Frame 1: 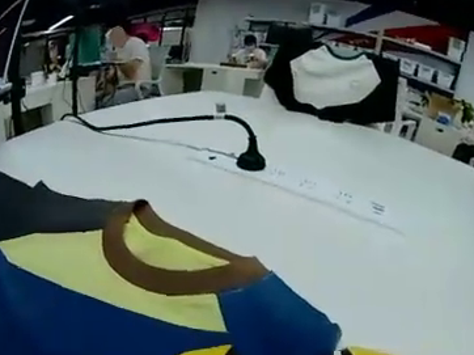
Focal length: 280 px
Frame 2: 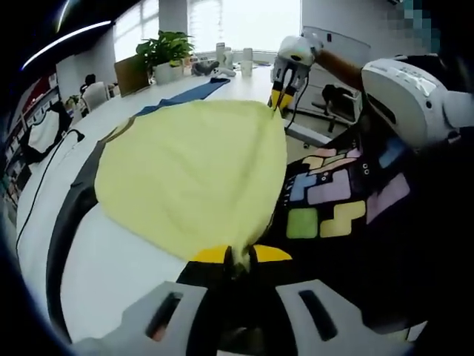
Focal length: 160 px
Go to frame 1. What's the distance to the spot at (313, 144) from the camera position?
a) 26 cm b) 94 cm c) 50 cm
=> c
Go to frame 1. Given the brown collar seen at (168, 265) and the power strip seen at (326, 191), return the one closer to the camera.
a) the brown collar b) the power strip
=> a
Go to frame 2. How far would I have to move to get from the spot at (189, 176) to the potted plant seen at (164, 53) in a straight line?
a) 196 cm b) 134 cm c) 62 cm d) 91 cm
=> d
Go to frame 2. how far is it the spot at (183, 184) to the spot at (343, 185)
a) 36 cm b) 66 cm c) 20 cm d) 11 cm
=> c
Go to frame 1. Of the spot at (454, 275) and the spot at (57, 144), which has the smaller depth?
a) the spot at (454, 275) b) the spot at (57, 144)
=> a
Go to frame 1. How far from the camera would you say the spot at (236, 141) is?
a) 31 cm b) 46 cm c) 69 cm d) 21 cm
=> b
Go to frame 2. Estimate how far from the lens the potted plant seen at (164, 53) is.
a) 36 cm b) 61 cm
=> b
